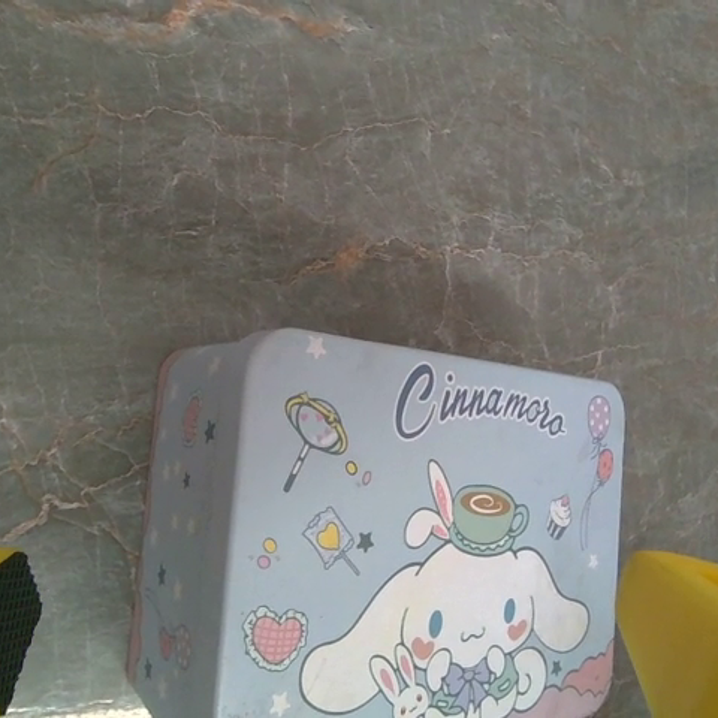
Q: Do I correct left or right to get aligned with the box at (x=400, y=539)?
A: Right.
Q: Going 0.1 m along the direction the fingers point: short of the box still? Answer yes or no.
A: No.
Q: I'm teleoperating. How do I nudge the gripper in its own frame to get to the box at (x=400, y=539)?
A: Right by 0.022 m, then down by 0.050 m, then forward by 0.063 m.
